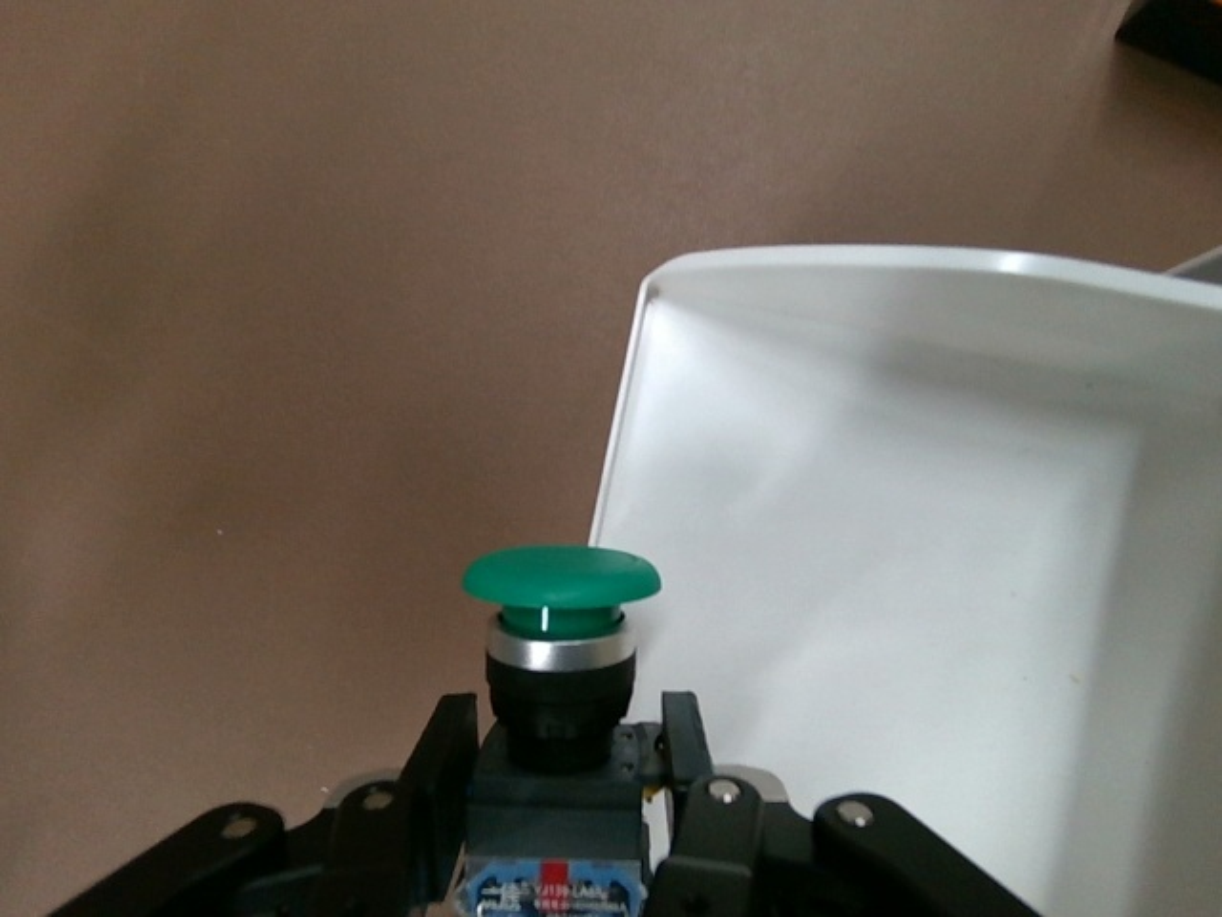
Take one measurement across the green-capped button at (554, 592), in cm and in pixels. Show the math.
Real size ≈ 3.5 cm
Edges: (468, 592), (655, 592)
Apparent size = 655 − 468 = 187 px
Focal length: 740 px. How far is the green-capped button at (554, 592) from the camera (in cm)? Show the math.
Depth = focal length × real size / apparent size = 740 × 3.5 / 187 = 13.9 cm
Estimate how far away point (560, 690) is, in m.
0.13
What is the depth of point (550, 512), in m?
0.29
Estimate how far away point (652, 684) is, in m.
0.24
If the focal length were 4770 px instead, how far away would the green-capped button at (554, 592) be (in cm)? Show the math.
Depth = focal length × real size / apparent size = 4770 × 3.5 / 187 = 89.3 cm
